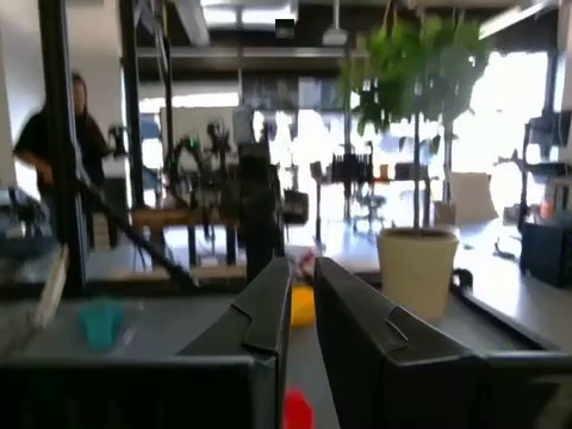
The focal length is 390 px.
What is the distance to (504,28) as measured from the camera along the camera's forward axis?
409.3 centimetres

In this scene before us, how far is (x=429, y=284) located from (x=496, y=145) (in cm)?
394.8

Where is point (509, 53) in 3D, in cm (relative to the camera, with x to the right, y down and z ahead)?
(237.1, -171.5, 413.3)

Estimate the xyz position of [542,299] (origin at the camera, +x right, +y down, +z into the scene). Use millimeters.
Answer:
(1601, 532, 2428)

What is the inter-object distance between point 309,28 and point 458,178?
85.55 inches

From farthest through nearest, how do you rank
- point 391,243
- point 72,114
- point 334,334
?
point 72,114 → point 391,243 → point 334,334

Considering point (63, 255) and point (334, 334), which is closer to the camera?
point (334, 334)

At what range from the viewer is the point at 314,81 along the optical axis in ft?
13.68

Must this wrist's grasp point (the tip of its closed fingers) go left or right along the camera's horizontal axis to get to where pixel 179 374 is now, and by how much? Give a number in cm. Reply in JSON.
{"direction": "left", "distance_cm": 1.7}

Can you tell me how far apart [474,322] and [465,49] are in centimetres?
48.0

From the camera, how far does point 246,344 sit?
0.199 ft

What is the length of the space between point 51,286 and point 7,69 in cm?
292.2

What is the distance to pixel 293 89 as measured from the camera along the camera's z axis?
418.1 centimetres

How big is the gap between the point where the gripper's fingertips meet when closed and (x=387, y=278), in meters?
0.59

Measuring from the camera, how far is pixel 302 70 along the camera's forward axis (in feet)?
13.60

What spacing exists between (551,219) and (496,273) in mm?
731

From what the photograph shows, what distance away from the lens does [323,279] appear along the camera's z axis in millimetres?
90

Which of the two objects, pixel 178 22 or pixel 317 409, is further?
pixel 178 22

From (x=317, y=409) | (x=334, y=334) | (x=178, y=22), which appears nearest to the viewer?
(x=334, y=334)

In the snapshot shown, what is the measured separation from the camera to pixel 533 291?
2.57 meters

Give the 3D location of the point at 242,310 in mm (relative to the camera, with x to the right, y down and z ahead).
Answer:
(-8, 18, 73)

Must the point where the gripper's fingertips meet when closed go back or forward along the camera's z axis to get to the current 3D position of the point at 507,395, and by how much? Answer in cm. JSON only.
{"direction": "back", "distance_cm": 7.3}

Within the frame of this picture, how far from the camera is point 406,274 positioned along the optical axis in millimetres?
634

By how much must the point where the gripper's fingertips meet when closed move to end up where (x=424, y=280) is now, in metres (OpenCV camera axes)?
(0.216, 0.088, 0.518)

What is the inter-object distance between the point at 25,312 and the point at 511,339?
0.78 meters

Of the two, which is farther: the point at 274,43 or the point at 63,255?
the point at 274,43

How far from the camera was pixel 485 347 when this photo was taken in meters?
0.52
